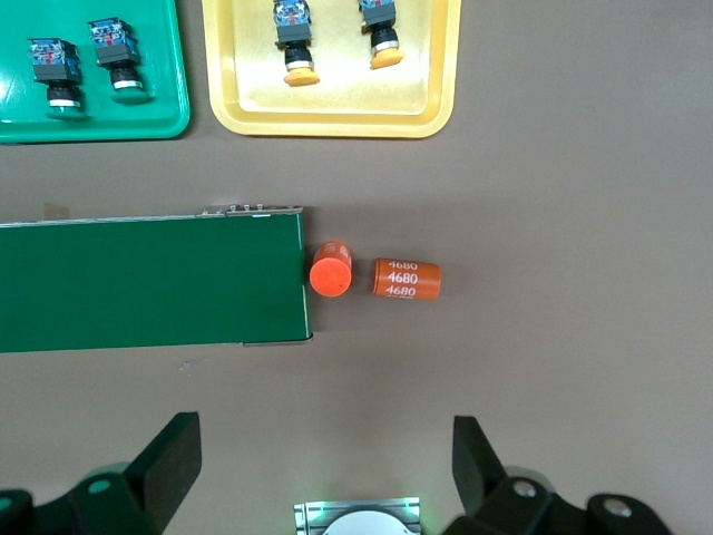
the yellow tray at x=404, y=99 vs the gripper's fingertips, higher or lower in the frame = Higher.
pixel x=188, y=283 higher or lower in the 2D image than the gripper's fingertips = Higher.
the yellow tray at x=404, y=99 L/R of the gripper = Right.
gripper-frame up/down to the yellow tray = 8 inches up.
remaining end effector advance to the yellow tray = 14 inches.
